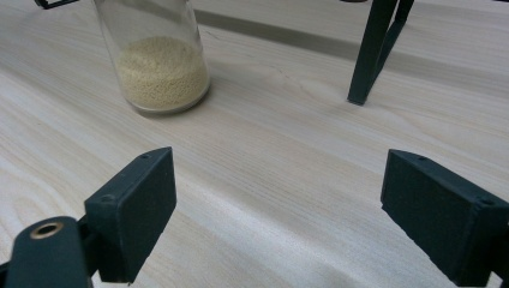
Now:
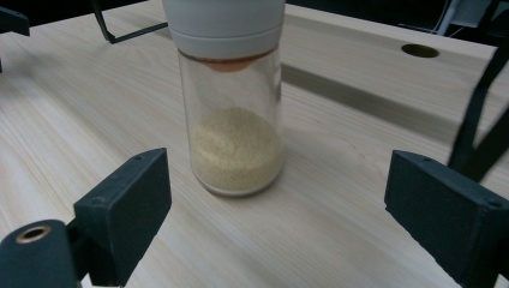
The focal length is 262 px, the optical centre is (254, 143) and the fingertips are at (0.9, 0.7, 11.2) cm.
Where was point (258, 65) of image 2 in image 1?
out of view
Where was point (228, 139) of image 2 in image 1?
[151, 58]
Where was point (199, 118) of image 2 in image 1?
[124, 45]
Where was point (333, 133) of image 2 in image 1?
[262, 63]
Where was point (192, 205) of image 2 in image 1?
[125, 127]
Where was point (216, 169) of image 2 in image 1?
[139, 82]
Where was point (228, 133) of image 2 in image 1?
[151, 54]
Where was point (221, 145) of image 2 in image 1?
[143, 63]
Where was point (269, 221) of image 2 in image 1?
[197, 129]
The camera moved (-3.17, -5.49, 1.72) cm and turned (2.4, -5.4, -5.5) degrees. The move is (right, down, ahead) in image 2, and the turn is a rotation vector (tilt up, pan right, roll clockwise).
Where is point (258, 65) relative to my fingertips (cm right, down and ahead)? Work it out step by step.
Same point in image 1: out of view, so can't triangulate
Depth by eye ≈ 15.2 cm
Right of the camera = (x - centre x) × depth / focal length = (258 - 254) × 15.2 / 262 = 0.2 cm
Down from the camera = (y - centre y) × depth / focal length = (65 - 143) × 15.2 / 262 = -4.5 cm
From the fingertips = (right, down, depth) - fingertips = (0.2, -4.5, 15.2) - (0.9, 0.7, 11.2) = (-0.7, -5.2, 4.0) cm
Would the fingertips close on that exact spot? no
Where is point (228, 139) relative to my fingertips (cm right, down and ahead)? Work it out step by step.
Same point in image 1: (151, 58)
Lens distortion: small
With the camera's turn undone = (151, 58) rotated by (-2.4, 5.4, 5.5) degrees = (187, 64)
Disparity in y = 64 - 139 = -75 px
Pixels from centre = 64 - 143 = -79 px
Depth = (focal length × move down - pixels from centre × move ahead) / disparity = (262 × (-5.49) - (-79) × 1.72) / (-75) = (-1438.38 - (-135.88)) / (-75) = -1302.5 / (-75) = 17.4 cm
Right of the camera = (x - centre x) × depth / focal length = (228 - 254) × 17.4 / 262 = -1.7 cm
Down from the camera = (y - centre y) × depth / focal length = (139 - 143) × 17.4 / 262 = -0.3 cm
From the fingertips = (right, down, depth) - fingertips = (-1.7, -0.3, 17.4) - (0.9, 0.7, 11.2) = (-2.6, -1.0, 6.2) cm
Would the fingertips close on that exact spot? no
